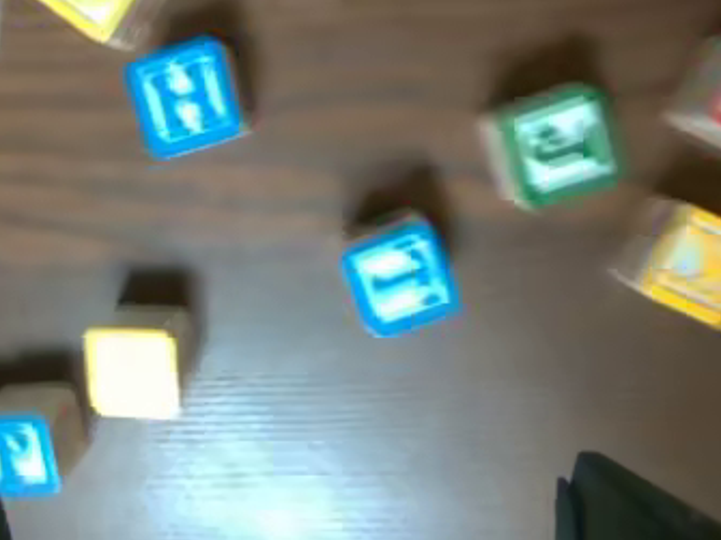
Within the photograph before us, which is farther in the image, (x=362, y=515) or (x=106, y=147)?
(x=362, y=515)

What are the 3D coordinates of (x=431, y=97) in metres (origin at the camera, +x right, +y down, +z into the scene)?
(0.024, -0.059, 0.247)

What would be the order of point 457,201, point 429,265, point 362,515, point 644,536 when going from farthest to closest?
point 362,515
point 457,201
point 429,265
point 644,536

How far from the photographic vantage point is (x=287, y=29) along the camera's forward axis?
0.788 ft

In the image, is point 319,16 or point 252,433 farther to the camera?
point 252,433

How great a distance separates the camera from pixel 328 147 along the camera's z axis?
0.249 metres

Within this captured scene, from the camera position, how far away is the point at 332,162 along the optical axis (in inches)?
9.87

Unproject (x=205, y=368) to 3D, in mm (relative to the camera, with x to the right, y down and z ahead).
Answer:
(-60, 38, 266)

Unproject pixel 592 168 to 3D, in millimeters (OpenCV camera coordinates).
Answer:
(70, -31, 223)

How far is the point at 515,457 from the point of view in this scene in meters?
0.277

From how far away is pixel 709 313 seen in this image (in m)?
0.234

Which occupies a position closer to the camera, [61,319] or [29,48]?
[29,48]

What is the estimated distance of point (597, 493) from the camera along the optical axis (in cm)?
8.9

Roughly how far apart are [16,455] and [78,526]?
5.8 centimetres

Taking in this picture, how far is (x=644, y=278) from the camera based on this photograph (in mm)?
235

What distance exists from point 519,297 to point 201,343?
0.120 m

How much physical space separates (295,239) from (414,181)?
4.7cm

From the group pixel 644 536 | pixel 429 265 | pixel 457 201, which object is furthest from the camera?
pixel 457 201

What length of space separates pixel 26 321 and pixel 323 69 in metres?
0.149

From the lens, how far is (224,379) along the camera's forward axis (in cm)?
26.7

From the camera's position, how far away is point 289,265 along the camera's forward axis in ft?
0.847

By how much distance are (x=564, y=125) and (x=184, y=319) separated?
0.475 feet

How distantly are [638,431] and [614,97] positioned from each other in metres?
0.123
